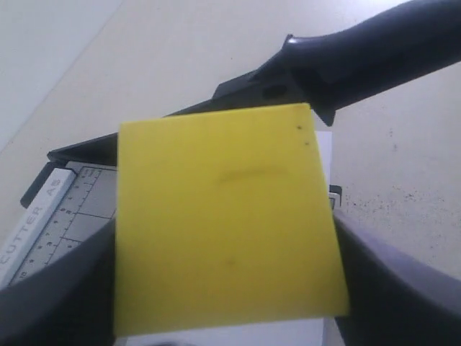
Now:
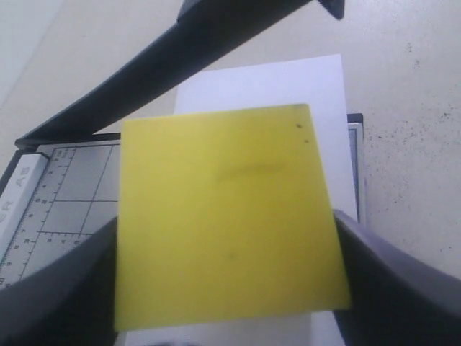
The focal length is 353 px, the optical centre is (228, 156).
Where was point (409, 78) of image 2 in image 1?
[386, 159]
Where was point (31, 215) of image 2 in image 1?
[56, 221]
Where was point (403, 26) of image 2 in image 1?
[388, 113]
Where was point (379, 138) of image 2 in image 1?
[354, 205]
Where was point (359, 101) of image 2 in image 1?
[343, 170]
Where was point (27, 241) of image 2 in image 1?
[49, 243]
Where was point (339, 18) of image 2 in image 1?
[329, 125]
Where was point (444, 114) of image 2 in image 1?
[409, 195]
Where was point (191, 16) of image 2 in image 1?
[222, 98]
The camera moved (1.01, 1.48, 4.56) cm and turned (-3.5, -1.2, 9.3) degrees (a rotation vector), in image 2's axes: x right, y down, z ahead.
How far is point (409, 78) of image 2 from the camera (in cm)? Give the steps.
Match in image 1: (386, 159)
Lens distortion: small
With the camera's turn undone = (386, 159) rotated by (3.5, 1.2, -9.3) degrees = (392, 111)
Parallax in y = 111 - 78 = 33 px
Pixels from centre = 111 - 156 = -45 px
Depth = (focal length * move down - pixels from centre * move ahead) / parallax = (353 * 1.48 - (-45) * 4.56) / 33 = (522.44 - (-205.2)) / 33 = 727.64 / 33 = 22.0 cm
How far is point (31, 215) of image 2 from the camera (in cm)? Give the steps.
Match in image 1: (56, 221)
Lens distortion: small
With the camera's turn undone = (56, 221) rotated by (3.5, 1.2, -9.3) degrees = (78, 224)
Parallax in x = 78 - 31 = 47 px
Pixels from centre = 78 - 228 = -150 px
Depth = (focal length * move right - pixels from centre * move ahead) / parallax = (353 * 1.01 - (-150) * 4.56) / 47 = (356.53 - (-684)) / 47 = 1040.53 / 47 = 22.1 cm
